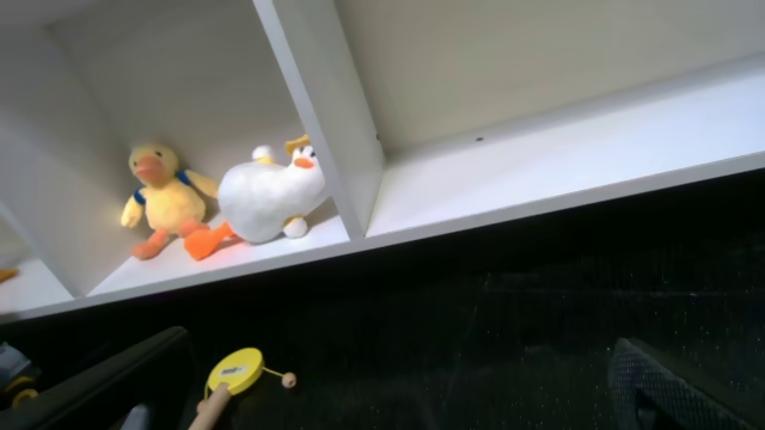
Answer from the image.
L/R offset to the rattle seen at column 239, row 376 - Left by 13 cm
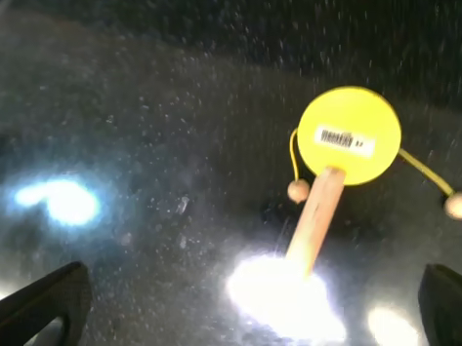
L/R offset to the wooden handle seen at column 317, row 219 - Right by 4 cm
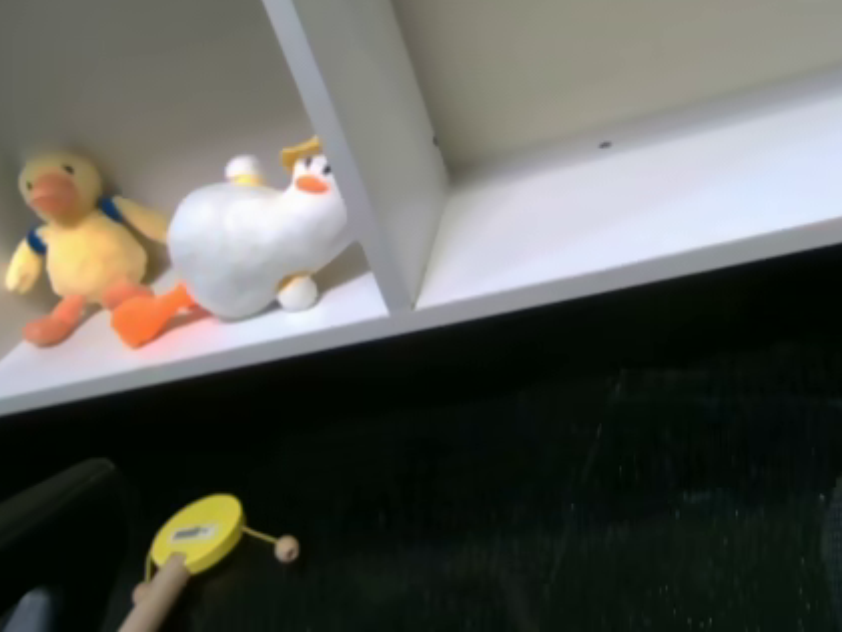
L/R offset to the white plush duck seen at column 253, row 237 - Left by 10 cm
